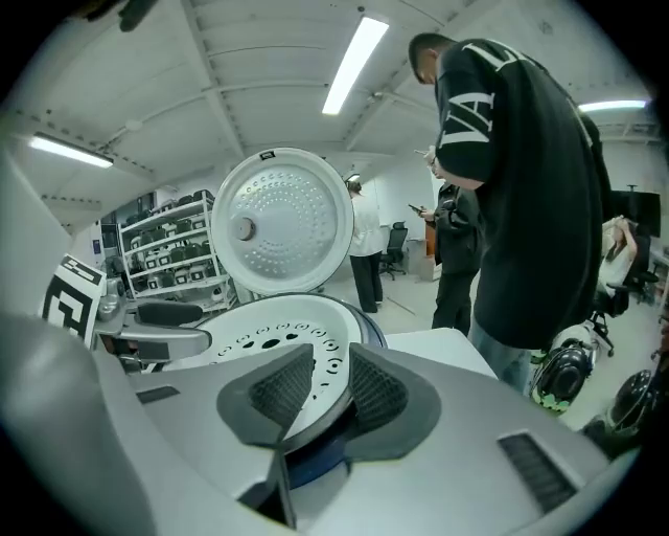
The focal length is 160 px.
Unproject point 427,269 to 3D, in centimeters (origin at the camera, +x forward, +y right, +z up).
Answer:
(253.9, 168.6, -8.2)

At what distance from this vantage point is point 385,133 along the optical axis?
242.6cm

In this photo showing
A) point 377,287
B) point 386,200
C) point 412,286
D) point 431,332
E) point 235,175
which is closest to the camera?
point 235,175

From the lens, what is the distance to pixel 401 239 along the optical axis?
2917mm

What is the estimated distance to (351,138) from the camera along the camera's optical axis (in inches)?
94.86

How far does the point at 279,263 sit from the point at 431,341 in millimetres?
445

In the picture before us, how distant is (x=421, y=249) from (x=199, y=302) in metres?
4.22

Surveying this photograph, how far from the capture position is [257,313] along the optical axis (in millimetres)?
212

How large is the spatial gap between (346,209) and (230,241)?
0.24 meters

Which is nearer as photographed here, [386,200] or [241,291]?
[241,291]

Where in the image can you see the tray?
[275,338]

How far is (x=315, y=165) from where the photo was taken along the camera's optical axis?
0.26 metres

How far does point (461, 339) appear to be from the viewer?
13.70 inches

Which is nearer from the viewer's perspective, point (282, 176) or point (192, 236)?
point (282, 176)

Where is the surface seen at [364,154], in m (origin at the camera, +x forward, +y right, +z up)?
(2.972, 0.711, 2.383)

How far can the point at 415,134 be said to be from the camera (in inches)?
93.17

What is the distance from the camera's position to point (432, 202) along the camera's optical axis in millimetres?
2544

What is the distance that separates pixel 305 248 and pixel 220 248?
18.1 centimetres
